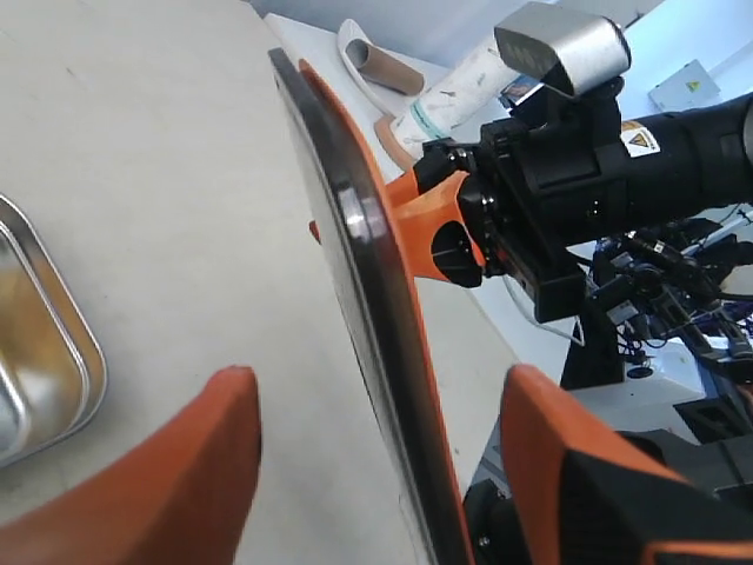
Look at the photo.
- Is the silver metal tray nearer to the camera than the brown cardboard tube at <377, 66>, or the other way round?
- the silver metal tray
